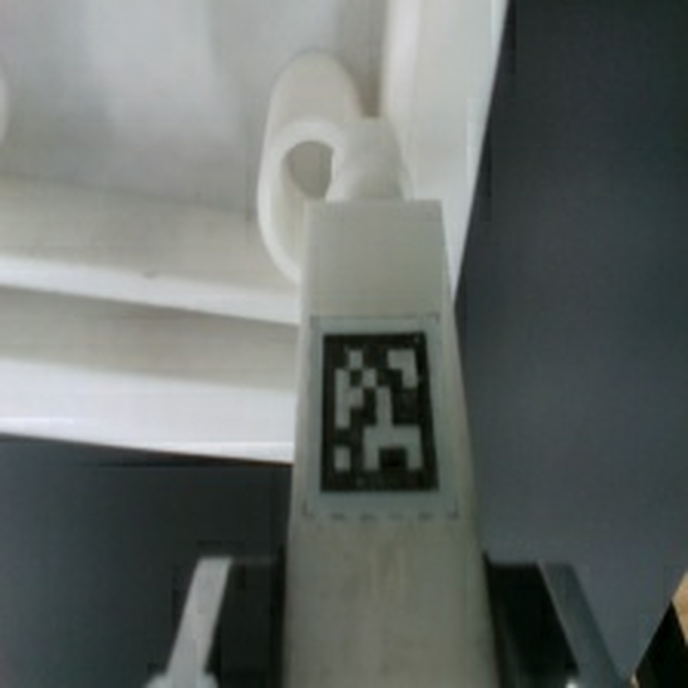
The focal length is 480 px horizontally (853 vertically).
Prompt: From this vantage point, how far off is the spot at x=78, y=520 (inches)?
Response: 9.5

Prompt: From this vantage point, how far off is the spot at x=582, y=569 (inches)?
Response: 10.5

Prompt: From this vantage point, how far off is the spot at x=431, y=185 (inches)?
Response: 5.8

Prompt: From this vantage point, how far off is the spot at x=449, y=56 (inches)?
Response: 5.2

Prompt: From this vantage point, how far off is the spot at x=548, y=511 (inches)?
Response: 9.8

Prompt: From this vantage point, how far off is the spot at x=508, y=53 (inches)?
Response: 6.3

